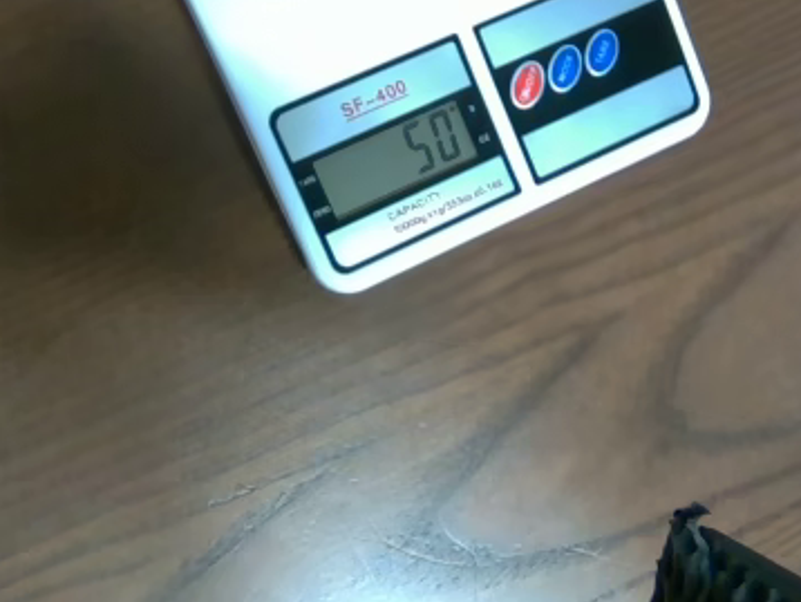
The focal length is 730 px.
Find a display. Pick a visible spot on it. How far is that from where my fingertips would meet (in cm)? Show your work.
Where the fingertips would meet: at (315, 569), depth ≈ 9.5 cm
Display: at (417, 151), depth ≈ 23.1 cm
Forward = object depth - fingertip depth = 23.1 - 9.5 = 13.6 cm
Right of the fingertips ≈ 3.1 cm
Down from the fingertips ≈ -8.5 cm
Straight-line distance = sqrt(forward^2 + right^2 + down^2) = sqrt(13.6^2 + 3.1^2 + (-8.5)^2) = 16.3 cm
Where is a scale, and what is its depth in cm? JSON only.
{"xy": [453, 45], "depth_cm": 23.2}
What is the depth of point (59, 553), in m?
0.228
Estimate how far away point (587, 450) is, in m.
0.252
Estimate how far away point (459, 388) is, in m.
0.247
